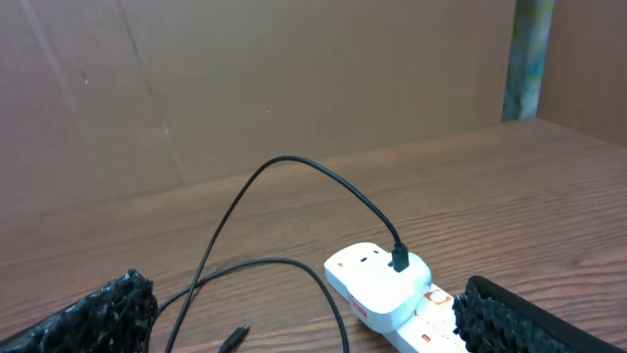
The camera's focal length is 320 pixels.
Quick one, camera's view: which side of the white adapter near <377, 279> is farther from the gripper, left or right?
Right.
Which side of centre would the strip near <427, 328> appear on in a copy of this photo wrongly mirrored left-to-right twice, left or right?
Right.
